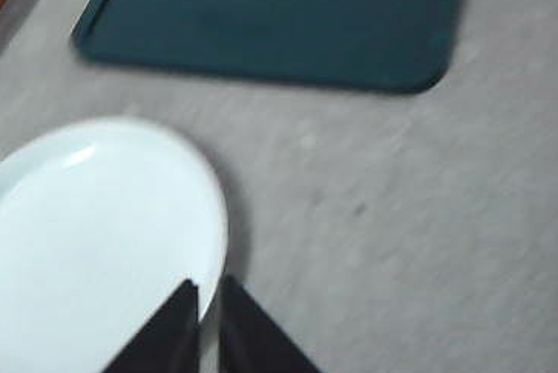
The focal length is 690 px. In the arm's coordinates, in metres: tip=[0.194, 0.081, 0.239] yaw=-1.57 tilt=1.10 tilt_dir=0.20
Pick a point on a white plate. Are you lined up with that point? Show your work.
White plate: at (71, 261)
Where the gripper would land if lowered vertically: below the picture
Offset right in the picture ≈ -0.160 m
Offset up in the picture ≈ 0.142 m
Picture right, in the arm's axes = (cos(yaw), sin(yaw)) = (cos(-1.57), sin(-1.57)) = (0.001, -1.000)
Picture up, in the arm's axes = (-sin(yaw), cos(yaw)) = (1.000, 0.001)
Move = offset right × picture right + offset up × picture up = -0.160 × (0.001, -1.000) + 0.142 × (1.000, 0.001) = (0.142, 0.160) m
Goal = tip + move = (0.194, 0.081) + (0.142, 0.160) = (0.336, 0.241) m
Length of the move = √(0.142² + 0.160²) = 0.214 m
Lined up (within 0.02 m)? 0.214 ≥ 0.02, so no
